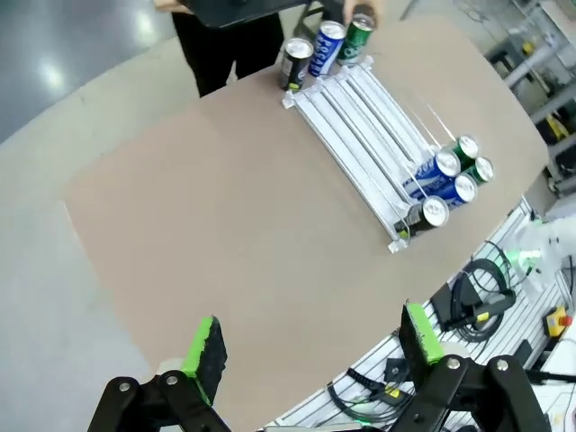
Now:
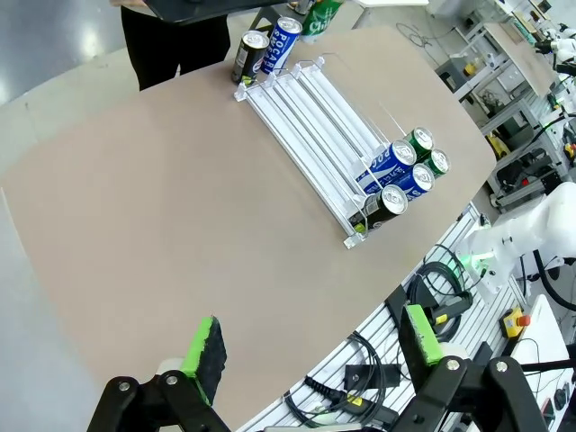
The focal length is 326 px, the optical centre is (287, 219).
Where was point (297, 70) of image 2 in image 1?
[345, 72]
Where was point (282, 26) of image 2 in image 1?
[325, 32]
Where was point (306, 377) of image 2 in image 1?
[349, 369]
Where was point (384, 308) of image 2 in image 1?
[429, 305]
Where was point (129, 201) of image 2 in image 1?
[185, 211]
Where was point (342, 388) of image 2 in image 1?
[382, 379]
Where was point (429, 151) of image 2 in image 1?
[474, 160]
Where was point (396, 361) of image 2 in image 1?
hidden
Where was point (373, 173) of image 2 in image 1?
[417, 180]
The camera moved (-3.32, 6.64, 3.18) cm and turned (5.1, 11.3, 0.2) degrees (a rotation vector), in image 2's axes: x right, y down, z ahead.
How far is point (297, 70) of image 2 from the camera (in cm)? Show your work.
Match in image 1: (345, 72)
Lens distortion: too large to triangulate
Estimated depth ~ 67.7 cm
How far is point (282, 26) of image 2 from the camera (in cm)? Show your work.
Match in image 1: (325, 32)
Lens distortion: too large to triangulate
Estimated depth ~ 56.4 cm
